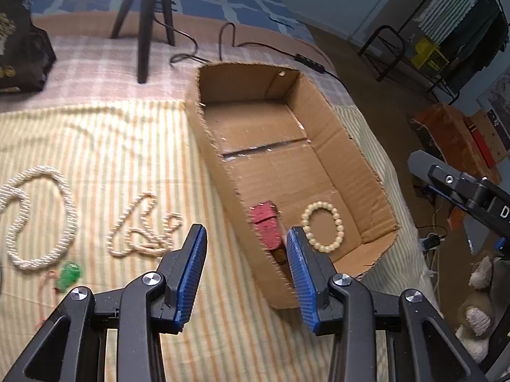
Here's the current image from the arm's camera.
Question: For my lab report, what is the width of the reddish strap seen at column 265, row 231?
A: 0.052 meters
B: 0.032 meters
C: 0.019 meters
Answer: C

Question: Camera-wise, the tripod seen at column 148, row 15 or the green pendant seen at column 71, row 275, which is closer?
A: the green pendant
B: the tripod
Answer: A

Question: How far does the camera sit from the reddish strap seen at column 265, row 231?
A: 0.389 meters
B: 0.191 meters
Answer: B

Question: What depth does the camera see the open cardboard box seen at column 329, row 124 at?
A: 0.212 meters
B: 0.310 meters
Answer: B

